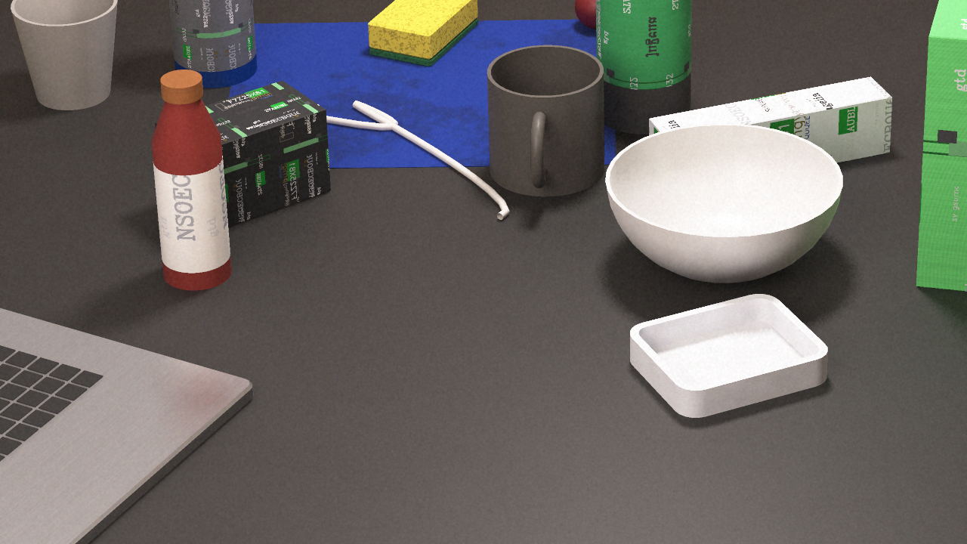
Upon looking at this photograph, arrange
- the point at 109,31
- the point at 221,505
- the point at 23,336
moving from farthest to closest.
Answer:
the point at 109,31 → the point at 23,336 → the point at 221,505

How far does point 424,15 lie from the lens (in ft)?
8.648

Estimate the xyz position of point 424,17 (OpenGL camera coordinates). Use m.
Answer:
(-0.049, 0.214, -2.632)

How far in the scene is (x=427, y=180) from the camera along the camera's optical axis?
8.042ft

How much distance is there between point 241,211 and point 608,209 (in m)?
0.281

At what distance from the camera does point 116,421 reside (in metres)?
2.140

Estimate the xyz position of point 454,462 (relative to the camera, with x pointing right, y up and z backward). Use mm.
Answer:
(-20, -128, -2108)

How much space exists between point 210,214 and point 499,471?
0.334 m

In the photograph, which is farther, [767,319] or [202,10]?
[202,10]

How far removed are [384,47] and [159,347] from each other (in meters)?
0.481

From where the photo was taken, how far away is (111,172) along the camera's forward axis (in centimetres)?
247.6

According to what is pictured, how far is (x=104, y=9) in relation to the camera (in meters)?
2.584

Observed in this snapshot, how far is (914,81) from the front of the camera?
8.451 ft

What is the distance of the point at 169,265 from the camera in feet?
7.583

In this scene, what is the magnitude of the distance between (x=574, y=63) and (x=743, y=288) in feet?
0.868

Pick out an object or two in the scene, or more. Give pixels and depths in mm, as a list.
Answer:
- bowl (724, 199): 2379 mm
- sponge (421, 29): 2614 mm

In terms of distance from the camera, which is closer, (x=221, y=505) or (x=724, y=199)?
(x=221, y=505)

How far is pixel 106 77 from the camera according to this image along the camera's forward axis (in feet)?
8.442
